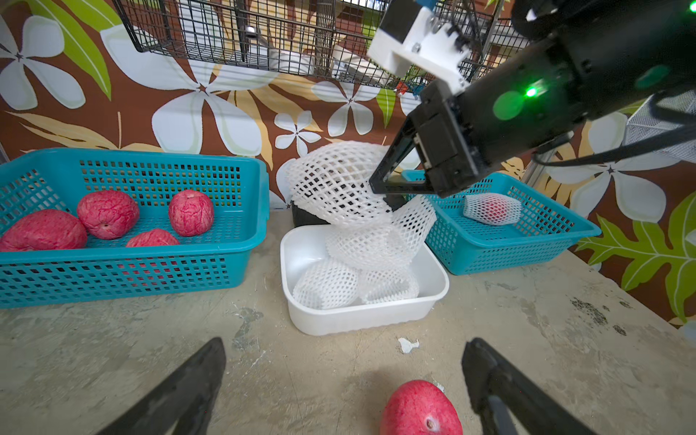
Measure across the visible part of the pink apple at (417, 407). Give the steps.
Real span ≈ 6.3 cm
Endpoints: (385, 407), (454, 407)
Span in pixels = 454 − 385 = 69 px
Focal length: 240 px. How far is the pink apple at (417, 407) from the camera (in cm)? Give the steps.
Distance = focal length × real span / span in pixels = 240 × 6.3 / 69 = 21.9 cm
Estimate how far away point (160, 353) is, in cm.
28.2
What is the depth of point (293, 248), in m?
0.401
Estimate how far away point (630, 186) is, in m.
0.558
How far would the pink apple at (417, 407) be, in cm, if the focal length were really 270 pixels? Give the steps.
Distance = focal length × real span / span in pixels = 270 × 6.3 / 69 = 24.7 cm
